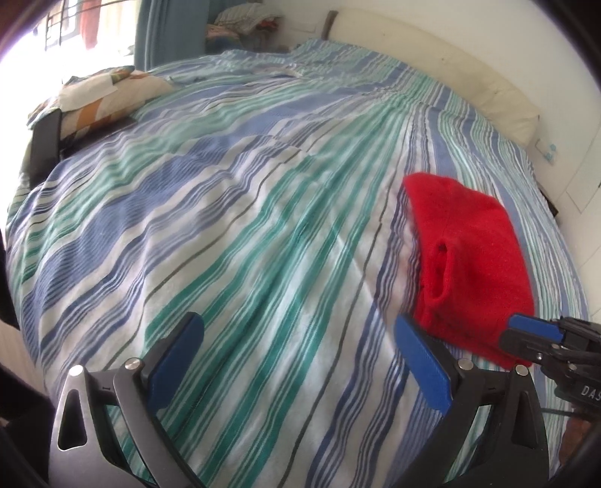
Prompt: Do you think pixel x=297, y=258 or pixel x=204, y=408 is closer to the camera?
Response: pixel x=204, y=408

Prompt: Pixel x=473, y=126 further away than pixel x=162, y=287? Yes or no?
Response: yes

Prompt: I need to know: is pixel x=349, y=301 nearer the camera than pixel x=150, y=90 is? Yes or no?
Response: yes

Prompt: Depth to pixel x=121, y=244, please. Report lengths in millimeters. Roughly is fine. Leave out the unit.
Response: 143

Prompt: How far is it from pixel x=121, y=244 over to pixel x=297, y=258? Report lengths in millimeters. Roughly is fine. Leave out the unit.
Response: 141

